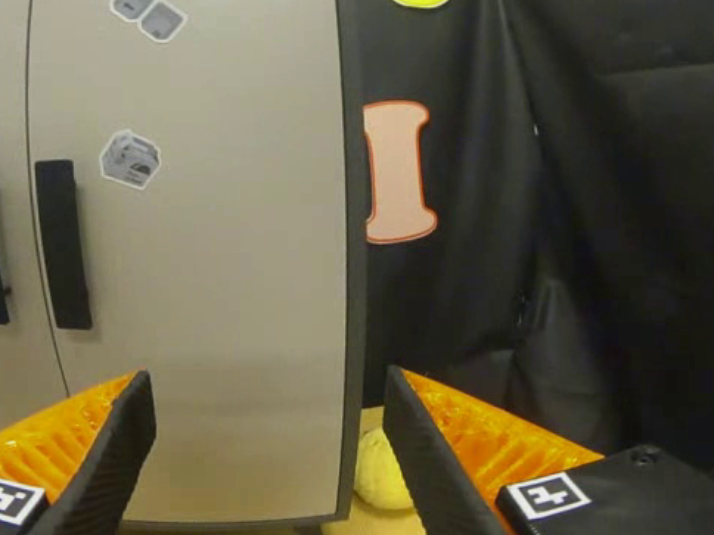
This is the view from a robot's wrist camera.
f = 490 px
- What's farther from the viewpoint: the pale grey double-door shoe cabinet at (x=192, y=227) or pixel (x=661, y=56)?
1: pixel (x=661, y=56) 2: the pale grey double-door shoe cabinet at (x=192, y=227)
- 1: pixel (x=661, y=56)
- What depth would a depth sensor at the camera report for pixel (x=345, y=510)?
1: 19.2 inches 2: 8.8 inches 3: 42.0 inches
- 1: 19.2 inches
- Compute the depth of pixel (x=179, y=58) in camera coordinates.
1: 17.5 inches 2: 11.7 inches
- 2: 11.7 inches
- How far from the camera would you say pixel (x=12, y=112) is?
1: 6.4 inches 2: 10.7 inches 3: 3.8 inches
- 2: 10.7 inches
- Depth estimate for pixel (x=456, y=462), please.
1: 1.7 inches 2: 2.6 inches 3: 4.2 inches 4: 6.6 inches
- 3: 4.2 inches
- How far off is pixel (x=39, y=187) from whoever took this picture?
1: 6.3 inches 2: 10.6 inches
- 2: 10.6 inches
- What distance separates pixel (x=643, y=232) from the camera?
1: 13.5 inches 2: 24.8 inches
- 2: 24.8 inches
